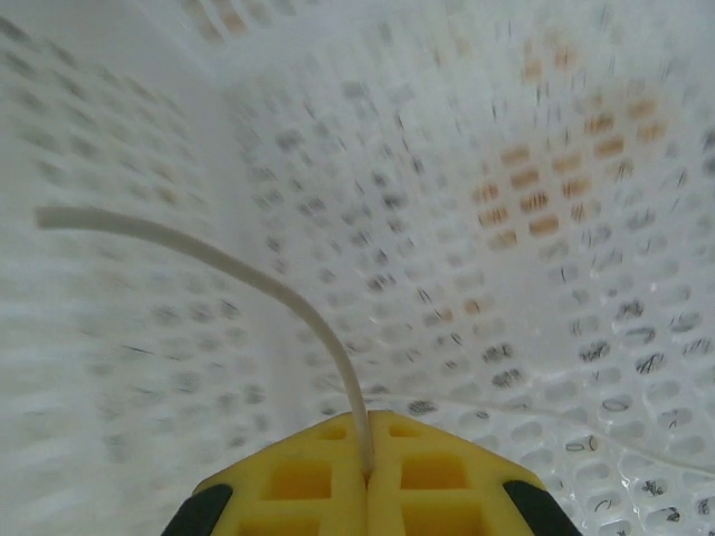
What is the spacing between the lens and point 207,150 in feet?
0.57

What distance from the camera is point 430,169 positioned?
0.553 ft

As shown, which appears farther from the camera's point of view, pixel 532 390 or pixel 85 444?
pixel 532 390

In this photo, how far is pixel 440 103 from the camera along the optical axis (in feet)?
0.56

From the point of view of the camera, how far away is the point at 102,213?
0.12 m

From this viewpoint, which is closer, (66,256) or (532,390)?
(66,256)

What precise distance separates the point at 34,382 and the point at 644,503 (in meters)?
0.18

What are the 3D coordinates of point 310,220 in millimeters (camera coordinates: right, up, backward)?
(-20, 19, -174)

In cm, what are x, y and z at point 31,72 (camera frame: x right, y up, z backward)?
(-8.7, 5.2, -11.5)

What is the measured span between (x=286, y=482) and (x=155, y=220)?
0.327 ft

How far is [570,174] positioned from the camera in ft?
0.53

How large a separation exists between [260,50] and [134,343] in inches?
5.03

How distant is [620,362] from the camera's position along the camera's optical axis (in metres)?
0.15

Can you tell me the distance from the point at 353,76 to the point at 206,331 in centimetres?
11.5

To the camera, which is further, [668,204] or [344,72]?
[344,72]

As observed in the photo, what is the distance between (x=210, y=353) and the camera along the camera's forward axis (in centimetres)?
14.0

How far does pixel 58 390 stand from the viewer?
0.307ft

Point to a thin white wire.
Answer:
(240, 271)
